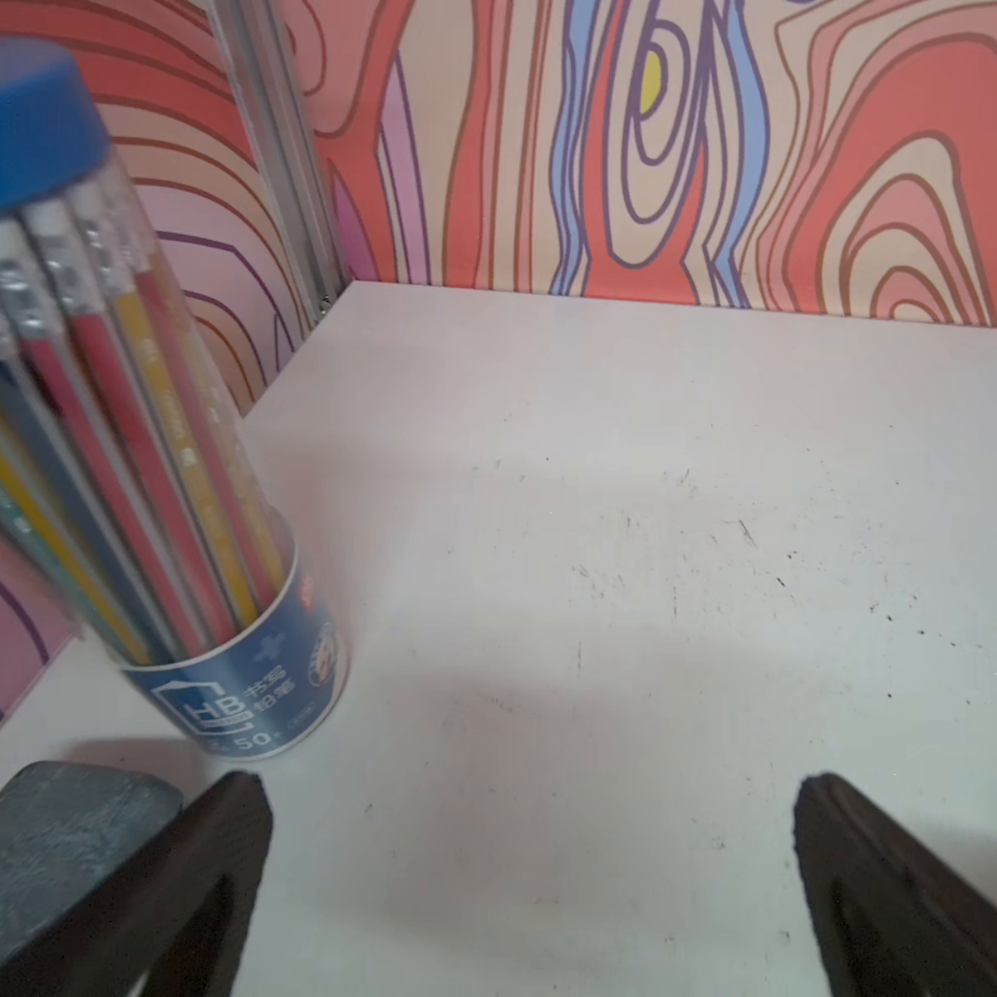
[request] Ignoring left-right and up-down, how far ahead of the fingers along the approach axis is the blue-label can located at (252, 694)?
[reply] 3.0 in
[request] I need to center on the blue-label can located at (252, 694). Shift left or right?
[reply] left
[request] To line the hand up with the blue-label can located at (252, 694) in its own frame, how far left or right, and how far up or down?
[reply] 3.7 in to the left, 2.2 in down
